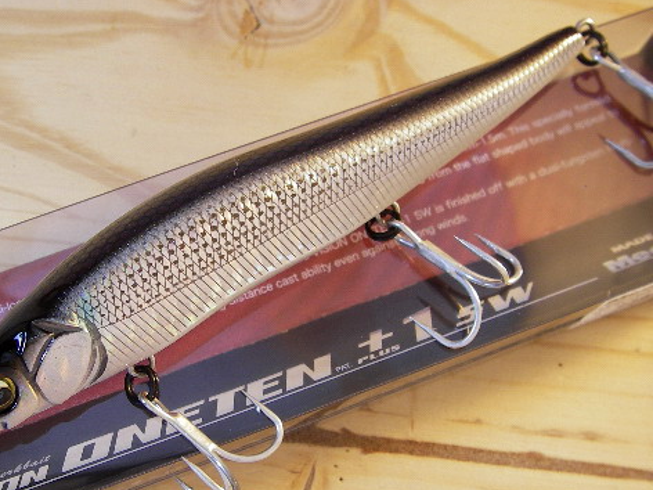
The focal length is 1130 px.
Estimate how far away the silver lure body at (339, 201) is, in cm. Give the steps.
Edge pixels: (96, 331), (577, 34)
Actual span: about 8.1 cm
Apparent span = sqrt((577 - 96)^2 + (331 - 34)^2) = 565 px
Depth = focal length * actual span / apparent span = 1130 * 8.1 / 565 = 16.2 cm
